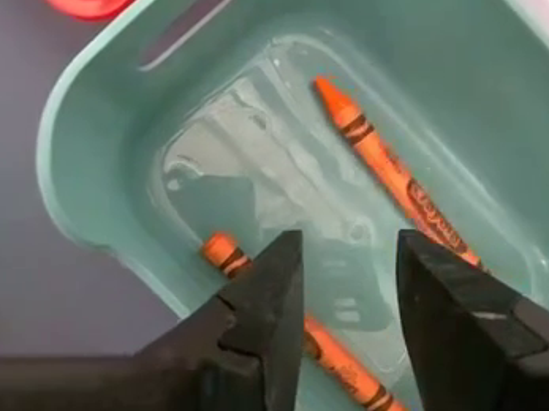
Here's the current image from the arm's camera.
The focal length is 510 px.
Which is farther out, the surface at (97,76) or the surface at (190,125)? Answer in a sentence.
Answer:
Given the surface at (97,76) and the surface at (190,125), the farther one from the lens is the surface at (190,125).
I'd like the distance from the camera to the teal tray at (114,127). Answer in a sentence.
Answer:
In this image, the depth of the teal tray at (114,127) is roughly 0.128 meters.
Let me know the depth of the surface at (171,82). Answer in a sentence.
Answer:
The surface at (171,82) has a depth from the camera of 0.138 meters.
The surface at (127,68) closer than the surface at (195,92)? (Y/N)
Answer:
Y.
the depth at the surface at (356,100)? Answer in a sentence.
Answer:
From where the picture was taken, the surface at (356,100) is about 0.162 meters away.
